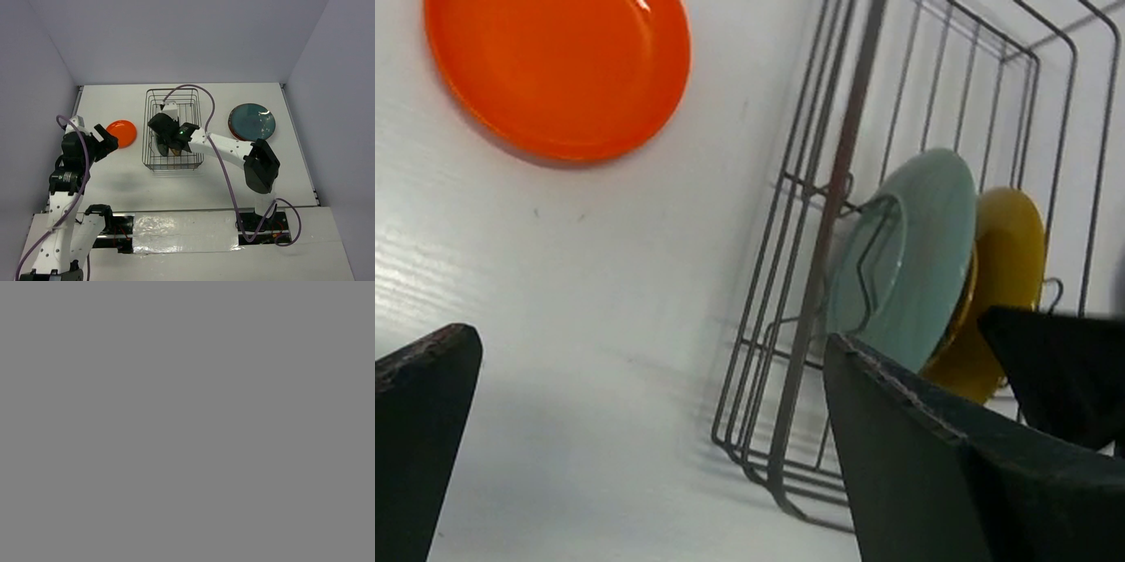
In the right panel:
Horizontal alignment with the orange plate located at (556, 27) requires moving which way, left or right?
left

How far forward until the jaws are level with the orange plate located at (556, 27), in centimetres? Just the number.
25.6

